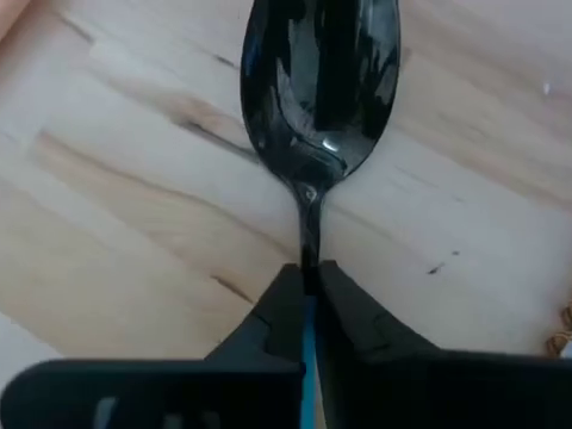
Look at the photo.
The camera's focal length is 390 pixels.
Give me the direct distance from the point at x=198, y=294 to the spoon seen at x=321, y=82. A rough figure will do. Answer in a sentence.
The spoon seen at x=321, y=82 lies at a distance from the point at x=198, y=294 of about 3 in.
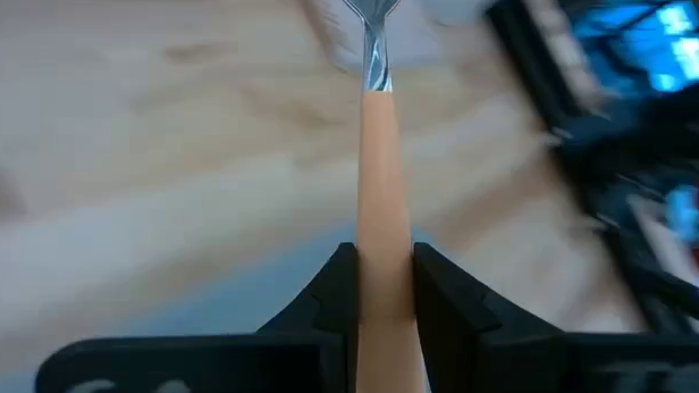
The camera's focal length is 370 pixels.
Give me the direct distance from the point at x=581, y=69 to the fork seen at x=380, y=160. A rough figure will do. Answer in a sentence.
The fork seen at x=380, y=160 lies at a distance from the point at x=581, y=69 of about 21 in.
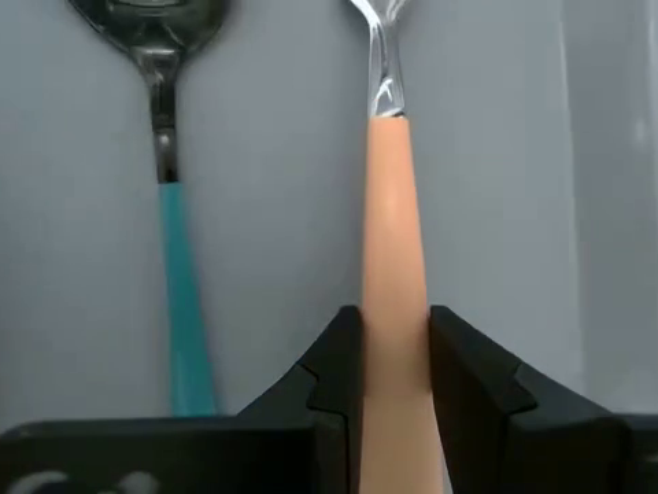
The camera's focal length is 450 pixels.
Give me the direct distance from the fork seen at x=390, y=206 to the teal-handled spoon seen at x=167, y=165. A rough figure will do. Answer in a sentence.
The teal-handled spoon seen at x=167, y=165 lies at a distance from the fork seen at x=390, y=206 of about 2 in.
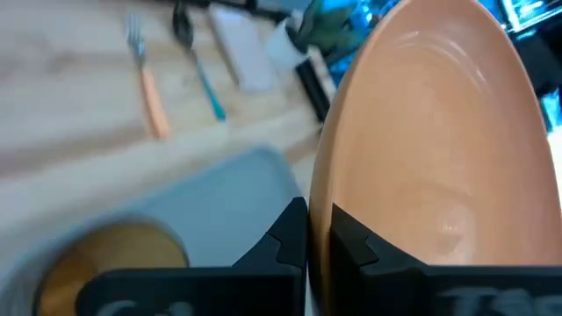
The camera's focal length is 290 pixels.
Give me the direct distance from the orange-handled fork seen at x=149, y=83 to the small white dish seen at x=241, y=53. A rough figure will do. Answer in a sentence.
The small white dish seen at x=241, y=53 lies at a distance from the orange-handled fork seen at x=149, y=83 of about 9 in.
